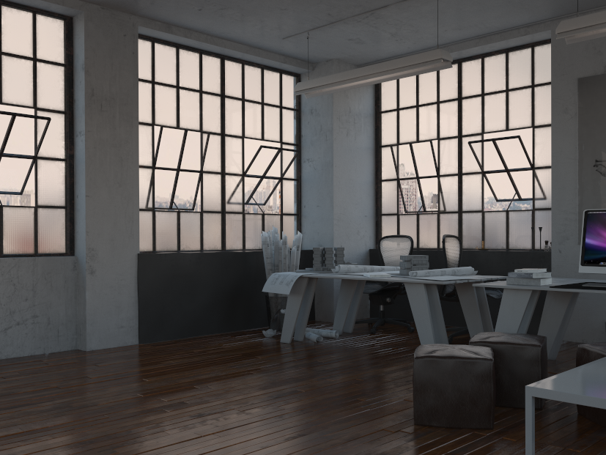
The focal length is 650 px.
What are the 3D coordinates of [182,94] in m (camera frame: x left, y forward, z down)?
(1.33, 7.21, -1.45)

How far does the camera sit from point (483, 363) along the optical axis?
3499mm

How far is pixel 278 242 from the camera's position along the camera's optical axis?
745cm

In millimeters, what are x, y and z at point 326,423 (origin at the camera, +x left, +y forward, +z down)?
(-134, 3667, 1113)

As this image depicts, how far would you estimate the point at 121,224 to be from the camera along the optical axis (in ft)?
20.9

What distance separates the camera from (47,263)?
19.9 ft

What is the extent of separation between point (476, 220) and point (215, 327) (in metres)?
3.25

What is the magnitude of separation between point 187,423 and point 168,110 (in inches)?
166

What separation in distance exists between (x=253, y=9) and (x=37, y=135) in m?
2.34

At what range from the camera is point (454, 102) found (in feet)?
25.6

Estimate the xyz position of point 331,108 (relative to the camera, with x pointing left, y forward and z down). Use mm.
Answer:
(-355, 8061, -1476)

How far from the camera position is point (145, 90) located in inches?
271

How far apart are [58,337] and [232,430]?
319 centimetres

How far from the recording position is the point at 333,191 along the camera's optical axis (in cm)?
803

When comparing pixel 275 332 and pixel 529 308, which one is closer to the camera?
pixel 529 308

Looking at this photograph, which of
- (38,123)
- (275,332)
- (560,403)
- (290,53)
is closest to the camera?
(560,403)

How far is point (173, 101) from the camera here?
7126mm

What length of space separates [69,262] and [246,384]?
8.17ft

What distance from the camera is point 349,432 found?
348 centimetres

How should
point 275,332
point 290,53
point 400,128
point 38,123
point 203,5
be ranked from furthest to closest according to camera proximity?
point 400,128 > point 290,53 > point 275,332 > point 203,5 > point 38,123

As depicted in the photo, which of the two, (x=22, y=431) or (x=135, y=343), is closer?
(x=22, y=431)

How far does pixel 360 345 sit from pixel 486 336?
227 centimetres

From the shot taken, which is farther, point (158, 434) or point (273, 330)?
point (273, 330)
